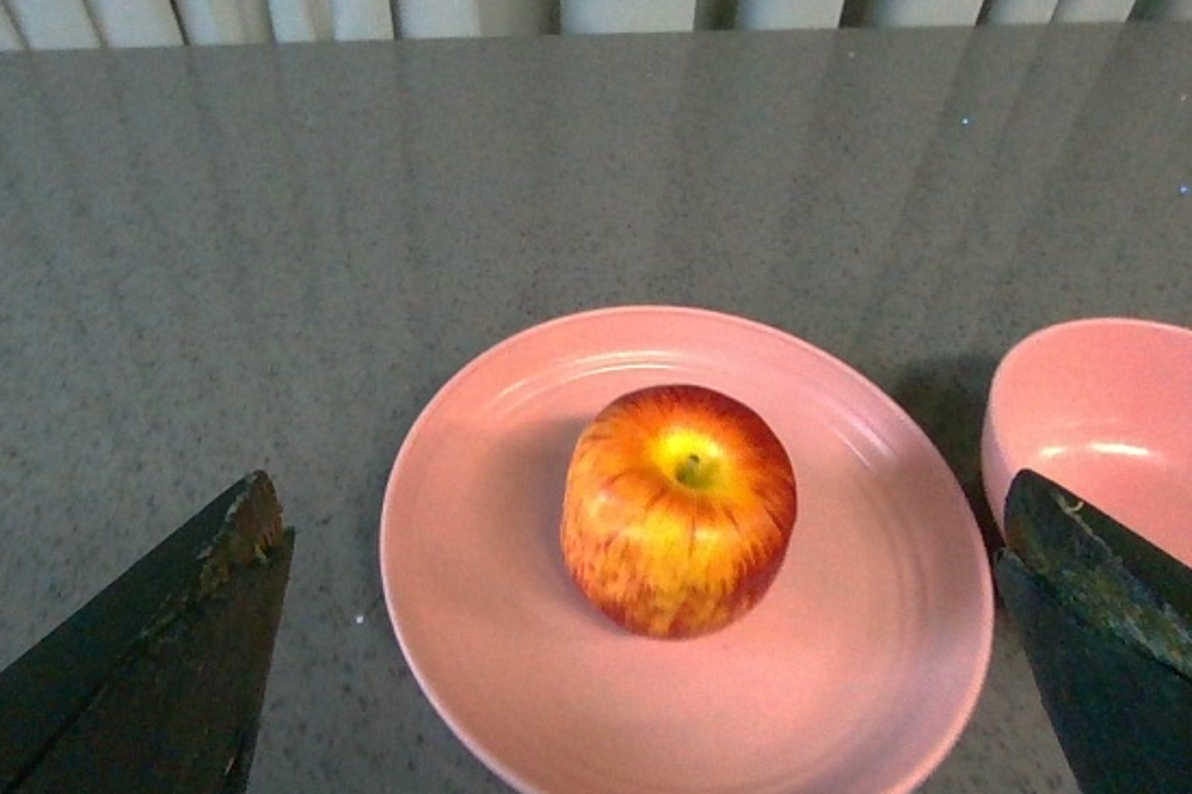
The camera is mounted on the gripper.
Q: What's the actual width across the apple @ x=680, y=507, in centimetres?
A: 7 cm
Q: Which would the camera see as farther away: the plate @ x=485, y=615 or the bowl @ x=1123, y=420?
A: the bowl
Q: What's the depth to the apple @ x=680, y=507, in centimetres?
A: 23 cm
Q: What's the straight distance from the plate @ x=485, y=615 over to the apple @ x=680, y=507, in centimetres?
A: 8 cm
